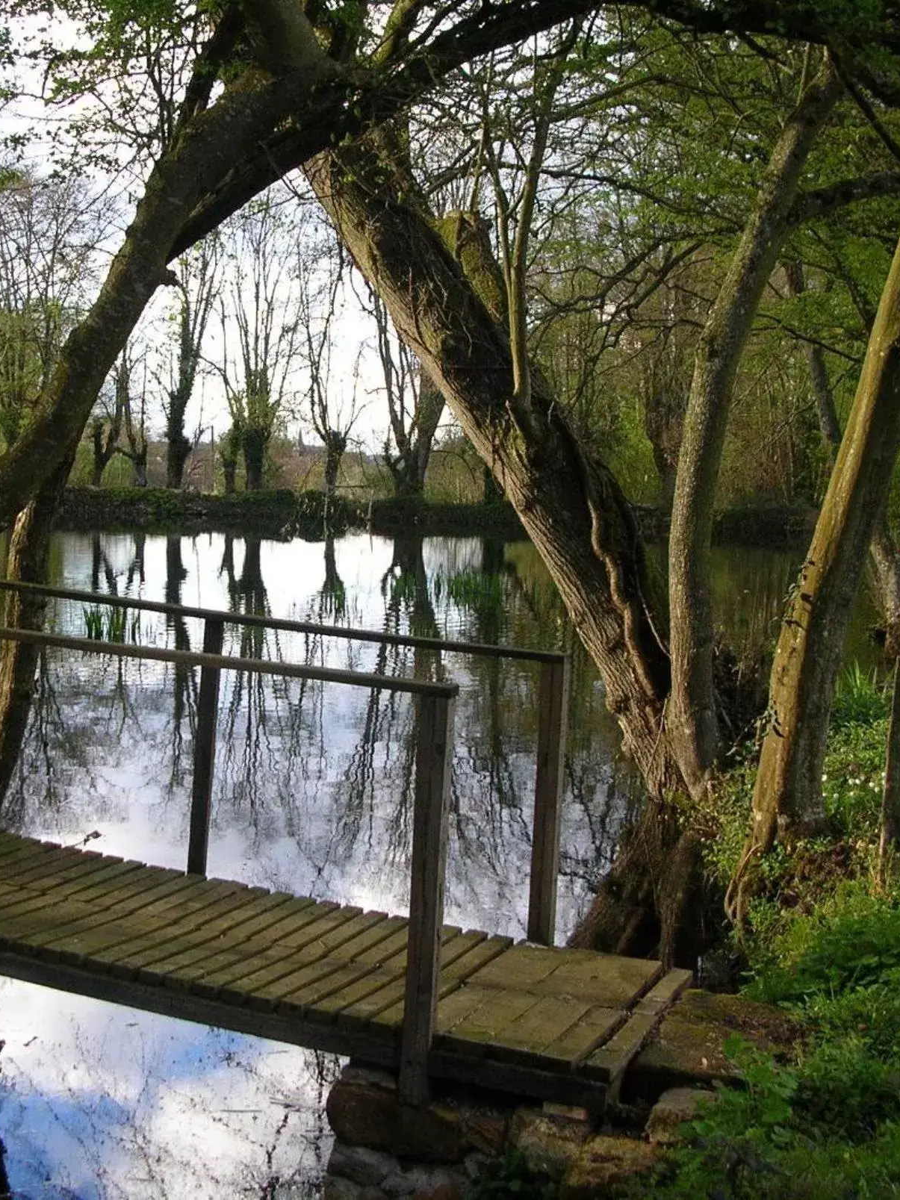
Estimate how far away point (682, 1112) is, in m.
3.869
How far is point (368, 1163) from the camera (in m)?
4.258
